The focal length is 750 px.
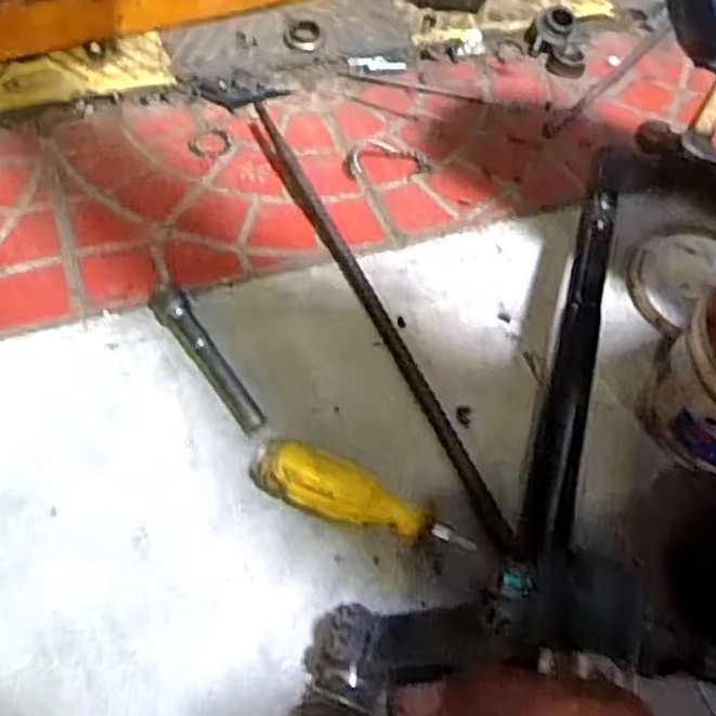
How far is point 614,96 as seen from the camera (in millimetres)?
749

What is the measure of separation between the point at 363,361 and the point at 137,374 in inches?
6.40

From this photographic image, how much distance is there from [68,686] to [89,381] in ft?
0.64

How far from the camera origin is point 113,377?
20.87 inches

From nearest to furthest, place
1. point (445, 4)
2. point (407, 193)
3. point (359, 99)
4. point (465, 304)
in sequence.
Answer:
point (465, 304)
point (407, 193)
point (359, 99)
point (445, 4)

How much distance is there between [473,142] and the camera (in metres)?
0.69

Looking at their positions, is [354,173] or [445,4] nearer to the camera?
[354,173]

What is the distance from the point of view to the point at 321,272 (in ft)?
1.93

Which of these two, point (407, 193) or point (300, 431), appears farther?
point (407, 193)

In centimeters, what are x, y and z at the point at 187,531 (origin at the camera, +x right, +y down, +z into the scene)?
(-10.6, 10.7, 47.6)

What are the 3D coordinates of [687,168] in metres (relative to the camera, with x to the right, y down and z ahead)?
(0.294, -0.170, 0.667)

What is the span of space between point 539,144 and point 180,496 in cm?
45.1

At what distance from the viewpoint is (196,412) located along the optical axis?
0.52 meters

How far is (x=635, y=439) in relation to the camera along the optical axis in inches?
21.76

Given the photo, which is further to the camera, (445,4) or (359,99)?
(445,4)

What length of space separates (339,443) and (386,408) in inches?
1.83

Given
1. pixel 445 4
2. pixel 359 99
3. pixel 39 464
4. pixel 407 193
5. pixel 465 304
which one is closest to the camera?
pixel 39 464

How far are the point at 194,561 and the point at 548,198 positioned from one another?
0.42m

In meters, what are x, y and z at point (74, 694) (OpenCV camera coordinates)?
(-0.156, 0.184, 0.424)

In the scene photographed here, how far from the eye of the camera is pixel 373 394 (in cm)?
54.8

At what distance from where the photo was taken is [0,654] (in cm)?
43.8

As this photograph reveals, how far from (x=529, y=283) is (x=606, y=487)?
172 millimetres

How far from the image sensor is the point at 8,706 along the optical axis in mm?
425
